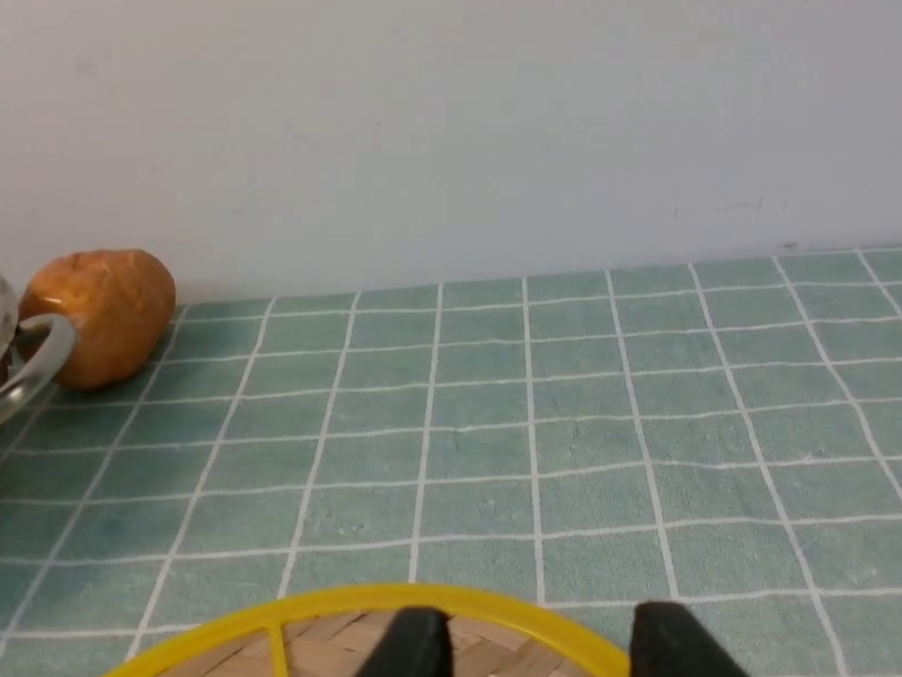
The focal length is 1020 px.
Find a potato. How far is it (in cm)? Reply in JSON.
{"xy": [107, 287], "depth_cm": 44.3}
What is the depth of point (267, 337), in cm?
49.6
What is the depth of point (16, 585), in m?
0.360
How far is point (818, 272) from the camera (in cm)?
50.1
